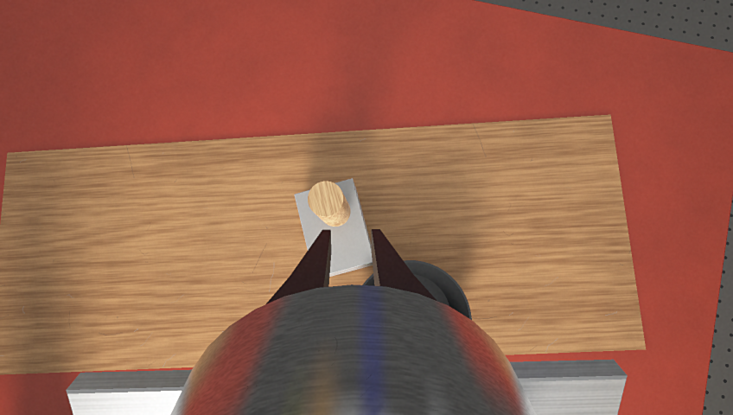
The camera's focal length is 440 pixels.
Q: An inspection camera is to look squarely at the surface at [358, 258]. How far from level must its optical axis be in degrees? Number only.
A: 90
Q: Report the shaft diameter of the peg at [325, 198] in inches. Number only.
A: 1.1
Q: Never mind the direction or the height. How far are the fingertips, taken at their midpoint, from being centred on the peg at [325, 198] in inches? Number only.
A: 2.3
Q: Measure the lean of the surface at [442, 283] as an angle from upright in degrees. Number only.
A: 13
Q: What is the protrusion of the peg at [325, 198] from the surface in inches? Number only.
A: 2.4
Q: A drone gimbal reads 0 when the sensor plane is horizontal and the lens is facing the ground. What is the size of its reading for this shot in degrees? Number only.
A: 10
